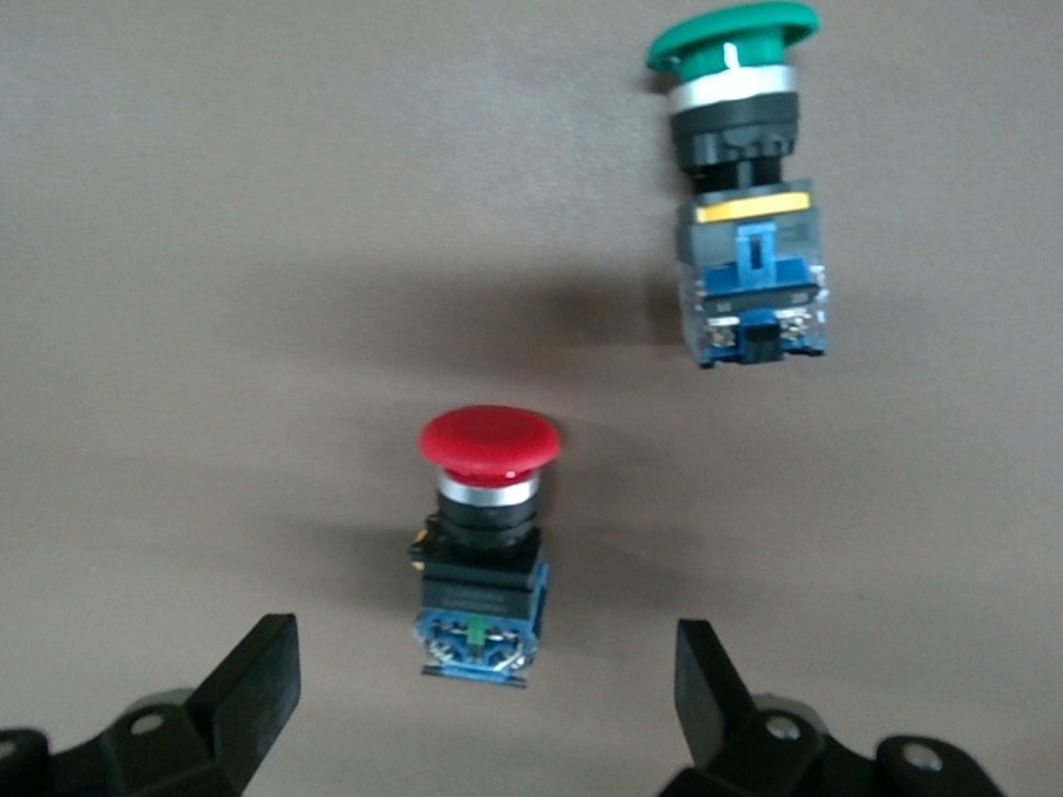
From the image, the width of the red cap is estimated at 1.5 in.
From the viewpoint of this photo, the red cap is 6.8 in away.
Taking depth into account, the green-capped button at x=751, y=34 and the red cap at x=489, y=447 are 4.5 in apart.
